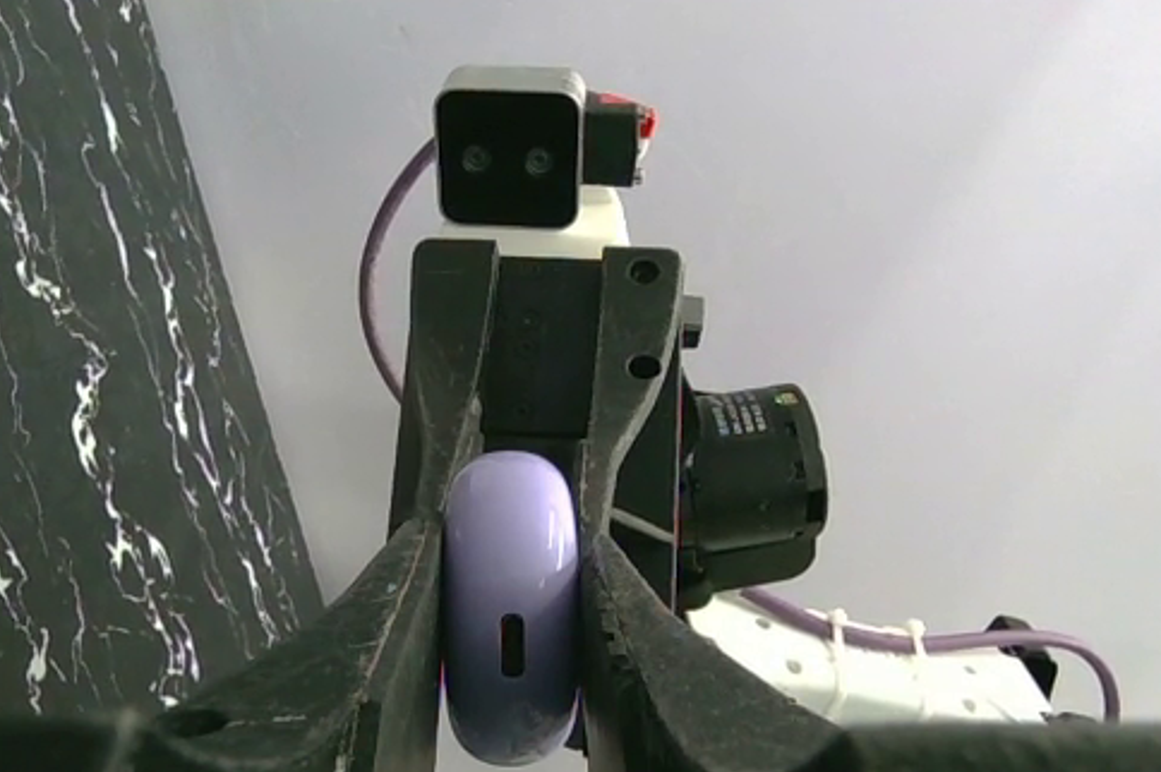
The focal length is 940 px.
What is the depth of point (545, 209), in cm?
27.7
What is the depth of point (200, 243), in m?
0.60
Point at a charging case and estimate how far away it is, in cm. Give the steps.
Location: (509, 605)
Endpoints: (510, 451), (510, 766)
Size in pixels = 766 - 451 = 315 px
Real size ≈ 4.6 cm
Distance from the camera = focal length * real size / size in pixels = 940 * 4.6 / 315 = 13.7 cm
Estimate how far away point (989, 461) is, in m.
0.71
